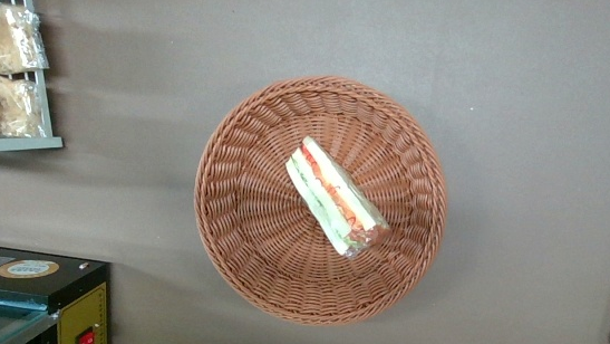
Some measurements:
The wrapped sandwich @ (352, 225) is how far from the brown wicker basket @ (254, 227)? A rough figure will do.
174 millimetres
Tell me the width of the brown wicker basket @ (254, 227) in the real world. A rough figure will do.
289 millimetres
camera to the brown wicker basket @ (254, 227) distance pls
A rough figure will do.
552 millimetres
